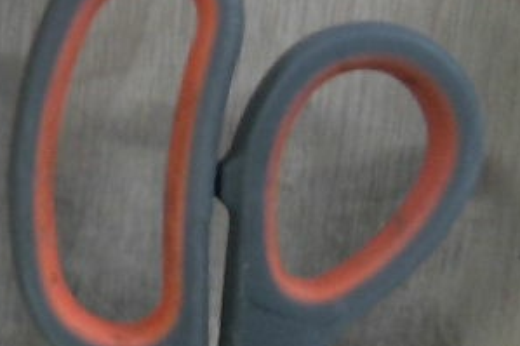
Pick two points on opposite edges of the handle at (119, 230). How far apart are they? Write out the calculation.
True span ≈ 3.4 cm
Edges: (11, 222), (207, 238)
Span in pixels = √((207 − 11)² + (238 − 222)²) = 197 px
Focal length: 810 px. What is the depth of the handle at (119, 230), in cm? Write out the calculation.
Distance from the camera = focal length × true span ÷ span in pixels = 810 × 3.4 ÷ 197 = 14.0 cm
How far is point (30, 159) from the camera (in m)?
0.14
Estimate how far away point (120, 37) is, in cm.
17.7
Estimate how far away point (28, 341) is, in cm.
18.7
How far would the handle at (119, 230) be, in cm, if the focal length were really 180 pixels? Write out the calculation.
Distance from the camera = focal length × true span ÷ span in pixels = 180 × 3.4 ÷ 197 = 3.1 cm
